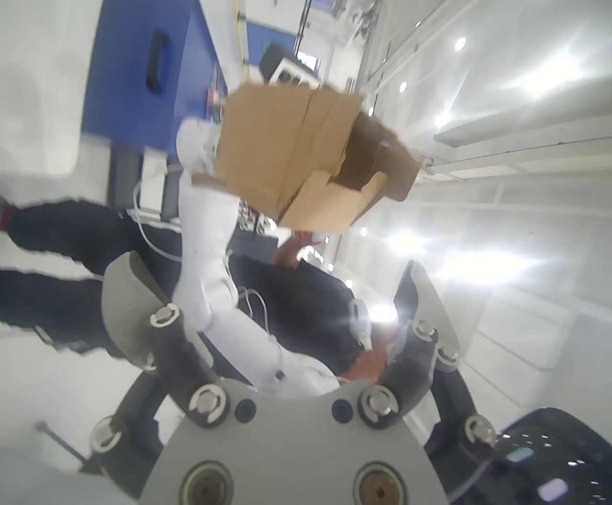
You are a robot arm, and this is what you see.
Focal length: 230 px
Operator: How far does the camera sit from the point at (115, 189)?
Robot: 1.57 m
Operator: distance from camera to the point at (416, 139)?
Robot: 6.05 m
Operator: Can you estimate how far the point at (497, 128) is from the point at (416, 139)?
Robot: 1.86 m
